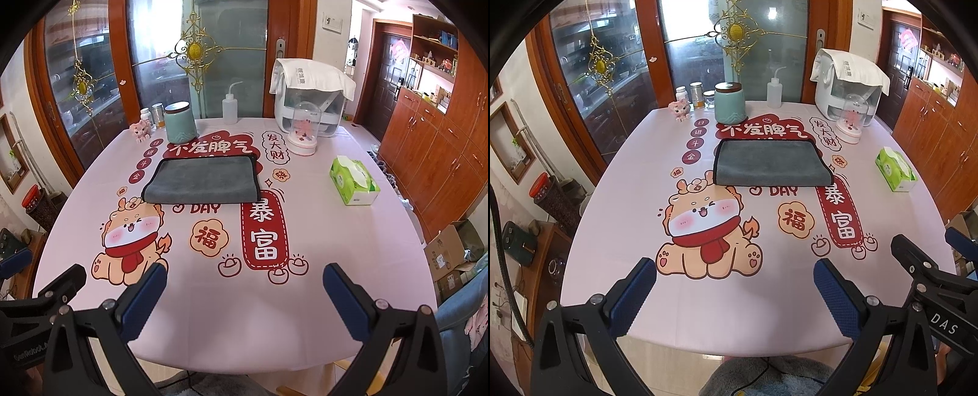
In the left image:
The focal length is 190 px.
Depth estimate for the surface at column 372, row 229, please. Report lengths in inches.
I'd estimate 15.6 in.
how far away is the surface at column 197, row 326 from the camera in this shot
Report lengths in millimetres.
About 266 mm.
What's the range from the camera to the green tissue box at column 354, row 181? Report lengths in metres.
Looks like 0.406 m.
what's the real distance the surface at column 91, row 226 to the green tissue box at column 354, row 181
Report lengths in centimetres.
70.7 cm or so.
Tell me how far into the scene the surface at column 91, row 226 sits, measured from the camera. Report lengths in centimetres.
Its depth is about 38.8 cm.
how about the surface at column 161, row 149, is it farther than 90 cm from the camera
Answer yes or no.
No.
